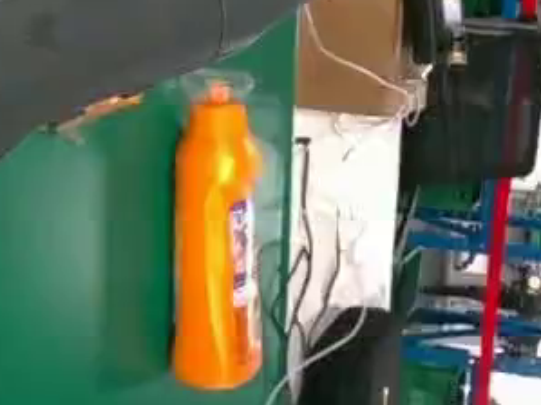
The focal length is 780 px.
The point at <337, 69> lies at roughly 85.9 centimetres from the camera.
The depth of the point at <304, 71> exceeds that of the point at <196, 237> by 20.1 centimetres.
The photo places the point at <198, 328> at a depth of 69.2 centimetres.
The estimated distance from the point at <196, 237> to the point at <337, 69> is 29.0 centimetres.
